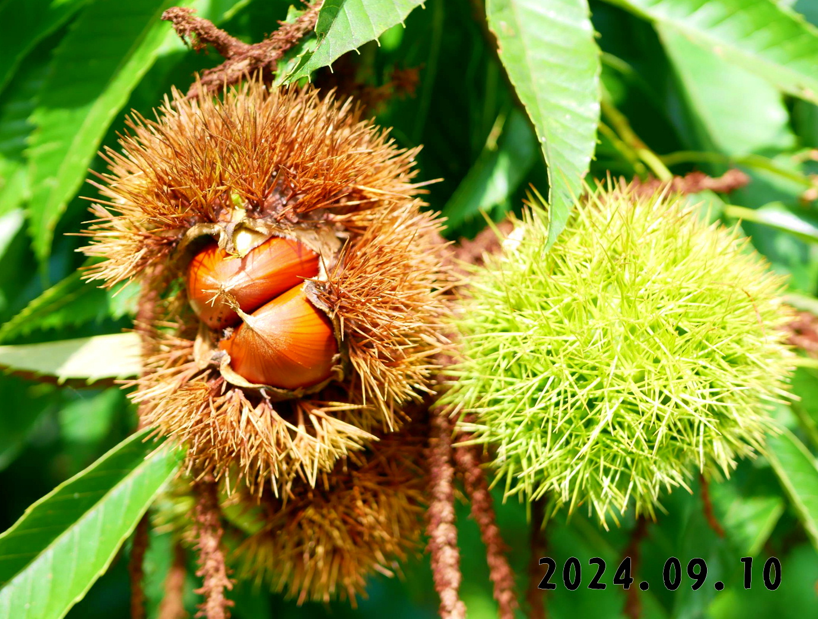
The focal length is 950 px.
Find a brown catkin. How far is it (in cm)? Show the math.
Position in the image: (487, 526)
Endpoints: (462, 437), (513, 618)
Size in the image = √((513 − 462)² + (618 − 437)²) = 188 px
Real size ≈ 4.5 cm
Depth = focal length × real size / size in the image = 950 × 4.5 / 188 = 22.7 cm
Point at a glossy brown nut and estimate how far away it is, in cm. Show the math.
Position in the image: (246, 277)
Endpoints: (188, 297), (317, 254)
Size in the image = √((317 − 188)² + (297 − 254)²) = 136 px
Real size ≈ 3.0 cm
Depth = focal length × real size / size in the image = 950 × 3.0 / 136 = 21.0 cm
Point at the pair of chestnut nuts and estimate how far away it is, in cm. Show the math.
Position in the image: (265, 311)
Endpoints: (211, 243), (319, 382)
Size in the image = √((319 − 211)² + (382 − 243)²) = 176 px
Real size ≈ 3.9 cm
Depth = focal length × real size / size in the image = 950 × 3.9 / 176 = 21.1 cm
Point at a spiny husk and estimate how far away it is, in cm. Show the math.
Position in the image: (257, 201)
Endpoints: (225, 93), (330, 469)
Size in the image = √((330 − 225)² + (469 − 93)²) = 390 px
Real size ≈ 8.8 cm
Depth = focal length × real size / size in the image = 950 × 8.8 / 390 = 21.4 cm
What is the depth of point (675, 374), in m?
0.207
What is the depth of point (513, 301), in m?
0.218
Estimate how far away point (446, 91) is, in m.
0.301
